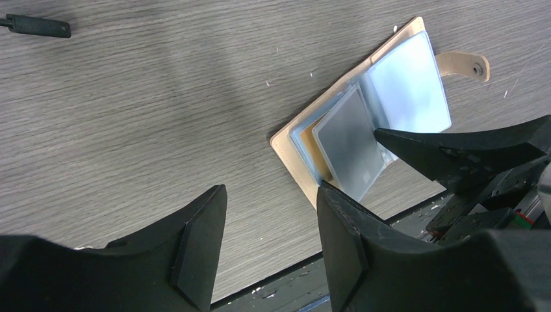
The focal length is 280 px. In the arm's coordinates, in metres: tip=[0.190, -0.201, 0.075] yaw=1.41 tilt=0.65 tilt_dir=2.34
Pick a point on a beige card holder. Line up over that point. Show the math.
Beige card holder: at (456, 62)
Going straight down, the gripper lands at: (234, 154)
Gap right in the image ≈ 0.189 m
Gap up in the image ≈ 0.061 m
Image right, in the arm's axes = (cos(yaw), sin(yaw)) = (cos(1.41), sin(1.41)) = (0.160, 0.987)
Image up, in the arm's axes = (-sin(yaw), cos(yaw)) = (-0.987, 0.160)
Move = gap right · image right + gap up · image up = 0.189 · (0.160, 0.987) + 0.061 · (-0.987, 0.160) = (-0.030, 0.196) m
Goal = tip + move = (0.190, -0.201) + (-0.030, 0.196) = (0.160, -0.005) m
Length of the move = √((-0.030)² + 0.196²) = 0.198 m
Lined up before moving (within 0.02 m)? 0.198 ≥ 0.02, so no
